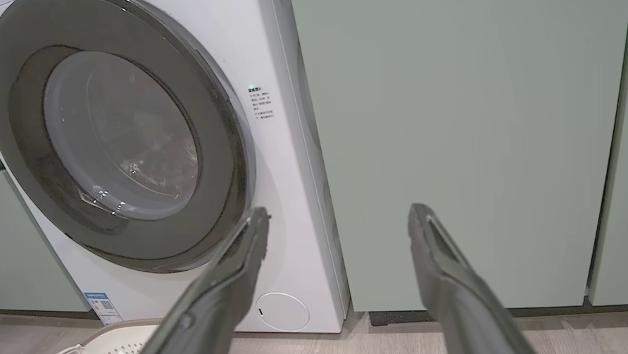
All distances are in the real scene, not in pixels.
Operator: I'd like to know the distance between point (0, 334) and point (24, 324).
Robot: Roughly 63mm.
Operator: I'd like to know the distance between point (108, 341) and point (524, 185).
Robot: Roughly 807mm.
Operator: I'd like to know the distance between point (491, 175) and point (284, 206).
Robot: Roughly 334mm.
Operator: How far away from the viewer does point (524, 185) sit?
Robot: Roughly 502mm.
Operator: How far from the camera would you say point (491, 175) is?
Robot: Roughly 504mm.
